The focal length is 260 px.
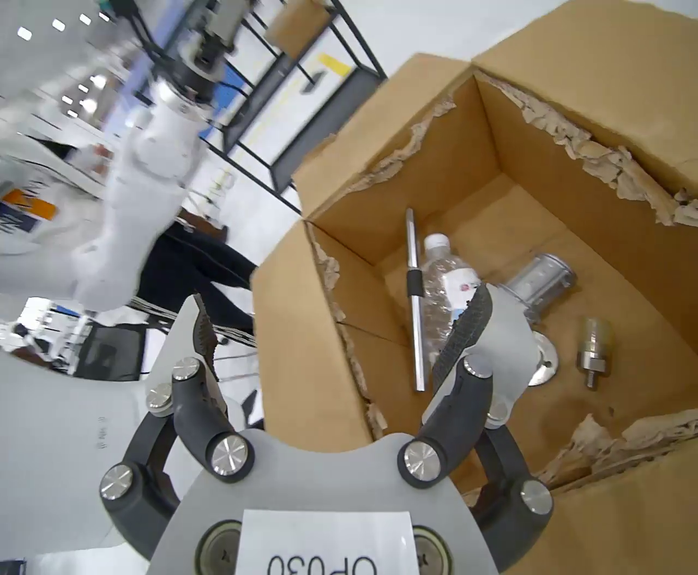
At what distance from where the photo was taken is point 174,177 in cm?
41.5

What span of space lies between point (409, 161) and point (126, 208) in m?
0.442

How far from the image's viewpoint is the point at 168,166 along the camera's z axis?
0.400 meters

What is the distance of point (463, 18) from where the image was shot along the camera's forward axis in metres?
1.377

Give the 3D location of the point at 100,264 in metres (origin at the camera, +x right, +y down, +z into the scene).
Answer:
(-0.409, -0.034, 0.462)

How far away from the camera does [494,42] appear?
46.43 inches

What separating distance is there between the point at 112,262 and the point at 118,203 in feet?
0.390

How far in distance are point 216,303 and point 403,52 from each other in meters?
2.023

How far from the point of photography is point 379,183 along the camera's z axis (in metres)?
0.335

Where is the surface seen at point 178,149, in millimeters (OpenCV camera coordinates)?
(-228, -203, 390)

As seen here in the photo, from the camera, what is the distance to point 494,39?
1185mm

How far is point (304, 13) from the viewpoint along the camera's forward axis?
3.092ft

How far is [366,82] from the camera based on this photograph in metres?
1.242
